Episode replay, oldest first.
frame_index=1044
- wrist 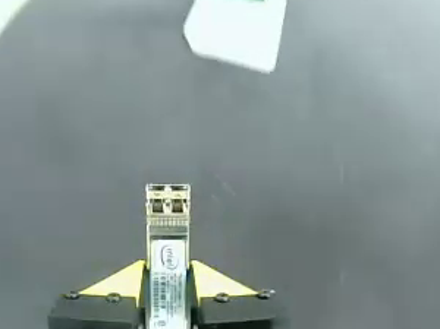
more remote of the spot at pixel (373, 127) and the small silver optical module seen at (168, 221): spot at pixel (373, 127)
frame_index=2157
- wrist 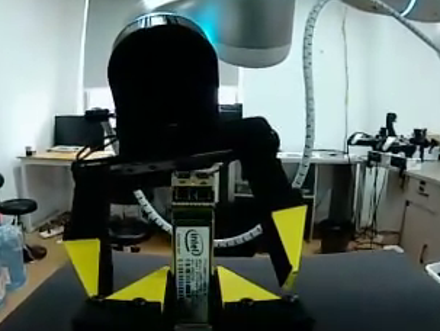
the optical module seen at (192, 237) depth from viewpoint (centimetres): 11
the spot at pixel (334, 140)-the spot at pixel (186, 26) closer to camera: spot at pixel (186, 26)
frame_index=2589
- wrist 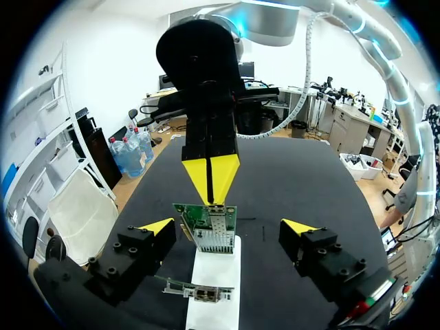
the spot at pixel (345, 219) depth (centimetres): 25
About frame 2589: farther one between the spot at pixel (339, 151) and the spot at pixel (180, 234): spot at pixel (339, 151)
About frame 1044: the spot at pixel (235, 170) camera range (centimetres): 23
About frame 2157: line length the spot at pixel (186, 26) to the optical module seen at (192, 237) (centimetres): 12
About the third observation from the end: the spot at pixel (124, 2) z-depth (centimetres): 28
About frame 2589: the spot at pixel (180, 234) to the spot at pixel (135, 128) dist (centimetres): 181
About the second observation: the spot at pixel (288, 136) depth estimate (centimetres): 290
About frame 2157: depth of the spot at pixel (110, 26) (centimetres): 284
